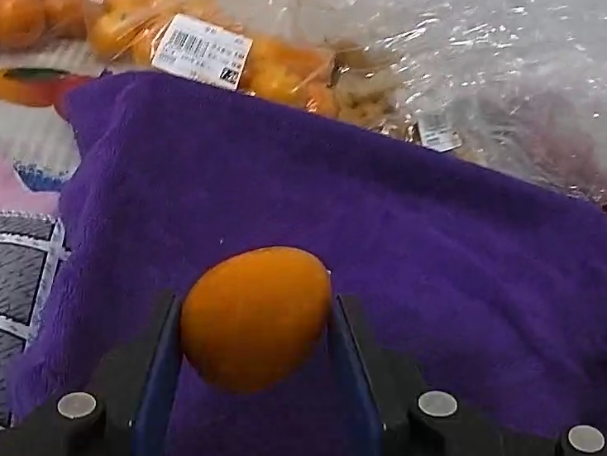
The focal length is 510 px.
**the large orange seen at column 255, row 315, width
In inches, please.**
1.5 inches.

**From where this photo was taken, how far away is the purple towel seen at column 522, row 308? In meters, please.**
0.249 meters.

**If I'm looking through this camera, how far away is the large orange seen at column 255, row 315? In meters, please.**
0.105 meters.

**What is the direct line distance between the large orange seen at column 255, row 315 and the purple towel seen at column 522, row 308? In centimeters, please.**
21.1 centimeters.

